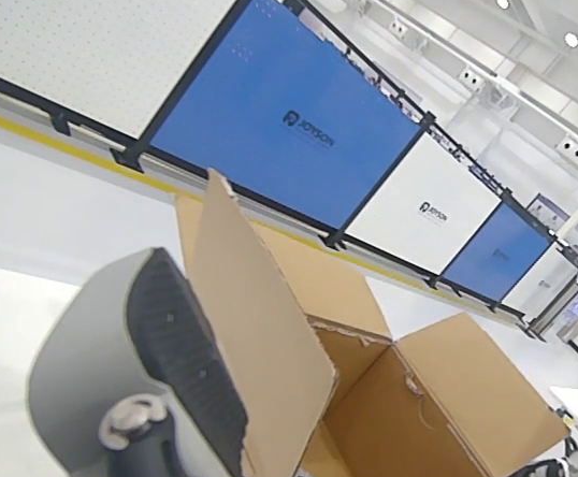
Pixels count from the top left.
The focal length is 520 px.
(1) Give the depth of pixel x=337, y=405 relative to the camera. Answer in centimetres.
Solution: 70.9 cm, roughly.
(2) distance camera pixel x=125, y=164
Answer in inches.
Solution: About 110.3 in.
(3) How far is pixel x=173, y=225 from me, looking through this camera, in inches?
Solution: Roughly 103.4 in.
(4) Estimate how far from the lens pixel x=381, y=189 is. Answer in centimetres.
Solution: The camera is 372.4 cm from pixel x=381, y=189.
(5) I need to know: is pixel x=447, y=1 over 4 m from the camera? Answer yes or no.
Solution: yes
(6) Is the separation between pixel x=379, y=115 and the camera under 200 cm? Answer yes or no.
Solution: no
